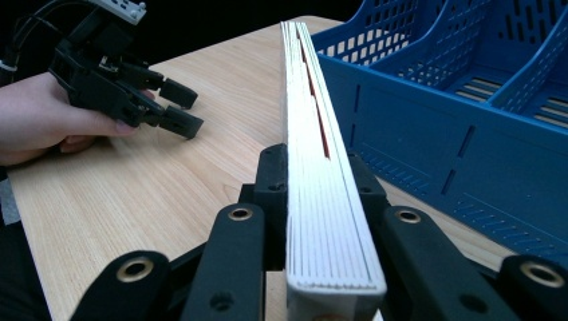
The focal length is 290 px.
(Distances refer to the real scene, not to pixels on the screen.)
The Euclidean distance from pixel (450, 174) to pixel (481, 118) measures 4.7cm.
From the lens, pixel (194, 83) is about 41.7cm away.
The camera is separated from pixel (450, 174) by 20.0cm.
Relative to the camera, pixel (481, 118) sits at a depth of 16.7cm.
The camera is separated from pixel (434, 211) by 22.0cm.
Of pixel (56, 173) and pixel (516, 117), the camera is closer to pixel (516, 117).
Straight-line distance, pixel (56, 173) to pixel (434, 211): 34.3cm.
